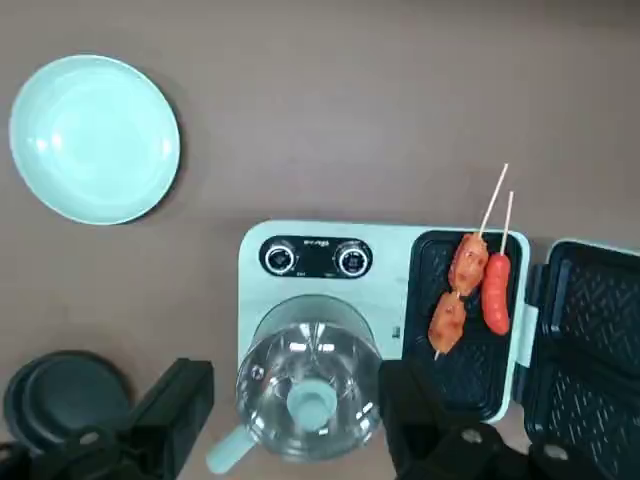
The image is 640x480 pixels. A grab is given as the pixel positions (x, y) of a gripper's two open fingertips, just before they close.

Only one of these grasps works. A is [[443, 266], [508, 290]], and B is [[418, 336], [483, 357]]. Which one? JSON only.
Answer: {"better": "A", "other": "off_balance"}

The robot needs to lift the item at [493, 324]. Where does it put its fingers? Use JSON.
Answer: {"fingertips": [[441, 278], [508, 300]]}

